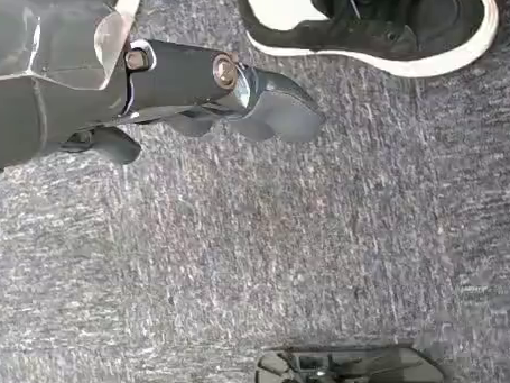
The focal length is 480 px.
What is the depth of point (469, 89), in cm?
51.9
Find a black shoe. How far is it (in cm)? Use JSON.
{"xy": [411, 25], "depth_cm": 48.5}
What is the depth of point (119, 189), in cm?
76.1
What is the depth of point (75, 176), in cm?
80.2
